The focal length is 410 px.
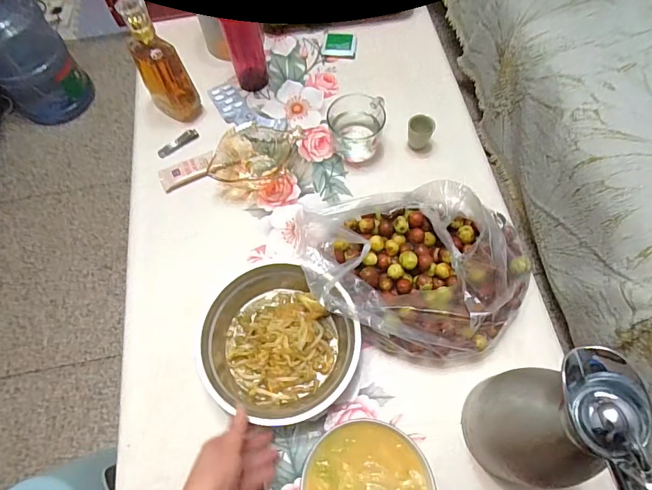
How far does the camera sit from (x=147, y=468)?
0.539m

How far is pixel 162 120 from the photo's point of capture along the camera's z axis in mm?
748

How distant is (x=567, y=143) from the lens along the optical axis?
90.2cm

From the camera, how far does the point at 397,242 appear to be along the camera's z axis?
2.056 ft

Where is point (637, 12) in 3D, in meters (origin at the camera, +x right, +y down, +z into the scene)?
(0.672, -0.499, 0.887)

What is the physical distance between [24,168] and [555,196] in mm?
1501

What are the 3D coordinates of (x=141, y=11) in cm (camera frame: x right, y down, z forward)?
(-26.6, -33.6, 59.4)

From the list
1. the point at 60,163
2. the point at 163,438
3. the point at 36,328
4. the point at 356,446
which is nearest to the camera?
the point at 356,446

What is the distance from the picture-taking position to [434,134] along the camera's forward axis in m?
0.729

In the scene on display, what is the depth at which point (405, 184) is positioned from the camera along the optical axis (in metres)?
0.712

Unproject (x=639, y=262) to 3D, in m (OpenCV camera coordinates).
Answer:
(0.605, 0.034, 0.794)

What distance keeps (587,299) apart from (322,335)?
677 mm

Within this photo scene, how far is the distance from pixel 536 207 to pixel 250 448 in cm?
90.1

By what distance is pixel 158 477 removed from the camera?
0.533m

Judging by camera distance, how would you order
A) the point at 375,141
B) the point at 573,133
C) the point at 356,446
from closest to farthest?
the point at 356,446, the point at 375,141, the point at 573,133

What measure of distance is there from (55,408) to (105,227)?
0.501 m

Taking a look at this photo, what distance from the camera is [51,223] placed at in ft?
4.001

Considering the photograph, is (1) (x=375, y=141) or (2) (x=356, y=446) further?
(1) (x=375, y=141)

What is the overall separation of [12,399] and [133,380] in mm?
754

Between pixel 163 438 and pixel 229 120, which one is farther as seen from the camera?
pixel 229 120

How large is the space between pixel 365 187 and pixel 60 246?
0.974 m

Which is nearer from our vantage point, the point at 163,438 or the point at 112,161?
the point at 163,438

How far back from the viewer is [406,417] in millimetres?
562
